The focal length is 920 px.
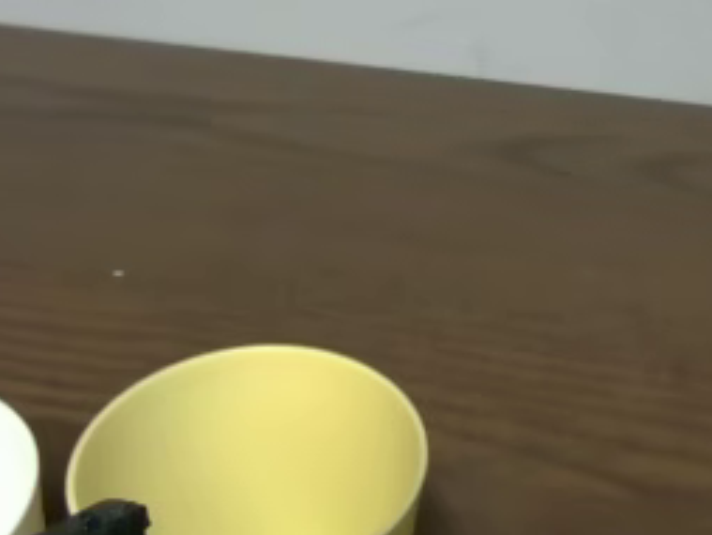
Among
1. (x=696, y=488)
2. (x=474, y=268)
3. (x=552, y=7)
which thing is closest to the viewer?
(x=696, y=488)

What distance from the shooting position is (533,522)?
0.991 ft

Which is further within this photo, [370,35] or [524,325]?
[370,35]

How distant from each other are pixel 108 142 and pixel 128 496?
31.9 cm

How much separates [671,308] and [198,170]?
253mm

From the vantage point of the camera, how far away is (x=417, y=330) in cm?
38.8

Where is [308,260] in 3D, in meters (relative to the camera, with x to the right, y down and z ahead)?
(-0.019, -0.003, 0.434)

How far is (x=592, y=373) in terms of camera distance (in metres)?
0.361

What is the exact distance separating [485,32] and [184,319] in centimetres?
29.3

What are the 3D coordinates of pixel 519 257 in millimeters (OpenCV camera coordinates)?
(77, -5, 430)

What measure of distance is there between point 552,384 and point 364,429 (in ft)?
0.446

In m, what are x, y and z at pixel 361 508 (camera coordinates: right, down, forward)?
(0.003, 0.066, 0.259)

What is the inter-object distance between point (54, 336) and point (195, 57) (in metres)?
0.287

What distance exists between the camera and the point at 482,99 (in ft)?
1.898

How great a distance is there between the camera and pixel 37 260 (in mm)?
435

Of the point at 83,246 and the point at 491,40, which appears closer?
the point at 83,246

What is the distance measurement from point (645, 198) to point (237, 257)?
211 millimetres

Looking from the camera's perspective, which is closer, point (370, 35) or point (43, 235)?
point (43, 235)

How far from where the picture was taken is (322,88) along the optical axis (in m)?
0.588

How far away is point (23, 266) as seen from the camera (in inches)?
17.08

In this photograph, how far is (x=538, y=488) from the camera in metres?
0.315

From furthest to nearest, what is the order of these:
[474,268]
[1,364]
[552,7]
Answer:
[552,7]
[474,268]
[1,364]

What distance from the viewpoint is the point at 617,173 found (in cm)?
49.7
